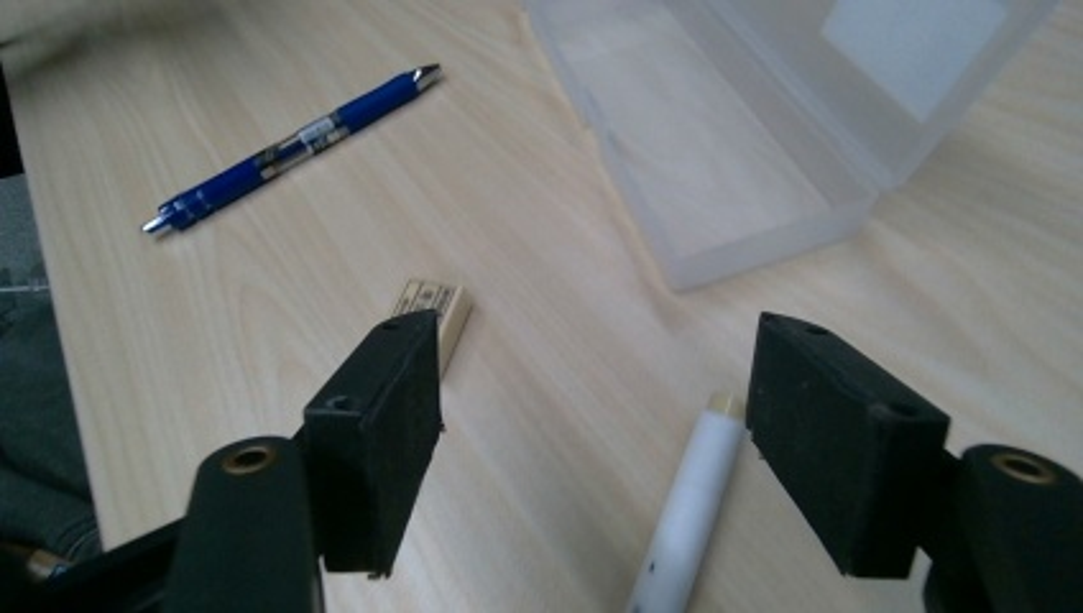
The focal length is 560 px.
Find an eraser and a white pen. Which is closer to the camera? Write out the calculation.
Eraser: at (435, 295), depth ≈ 18.6 cm
White pen: at (690, 512), depth ≈ 13.9 cm
Compare the depths: 13.9 < 18.6
Answer: white pen
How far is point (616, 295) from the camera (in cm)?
19.1
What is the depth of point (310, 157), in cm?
25.4
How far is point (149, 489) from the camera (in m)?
0.176
